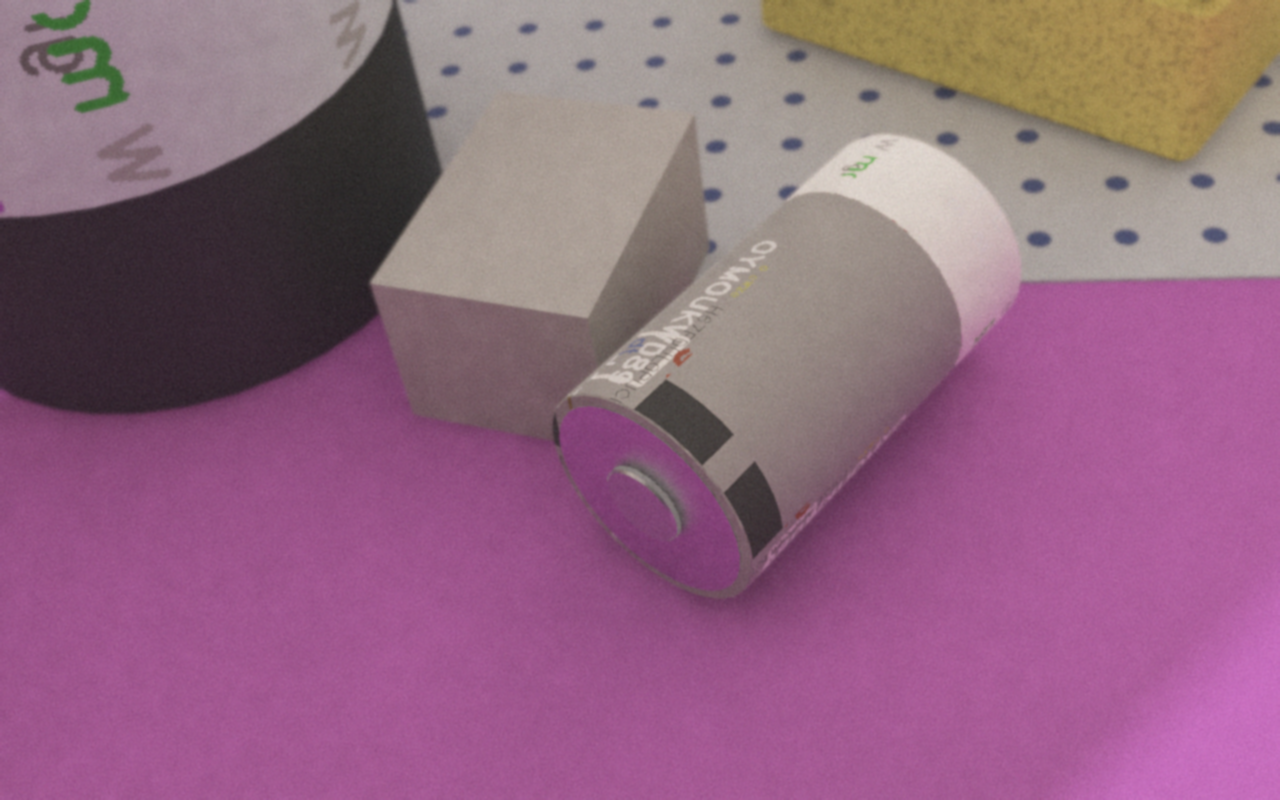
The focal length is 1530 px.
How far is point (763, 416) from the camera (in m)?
0.183
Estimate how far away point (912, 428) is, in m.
0.218
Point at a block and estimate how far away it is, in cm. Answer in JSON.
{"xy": [541, 256], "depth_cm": 21.1}
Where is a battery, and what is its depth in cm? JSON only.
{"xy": [788, 363], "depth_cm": 18.7}
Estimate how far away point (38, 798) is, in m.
0.193
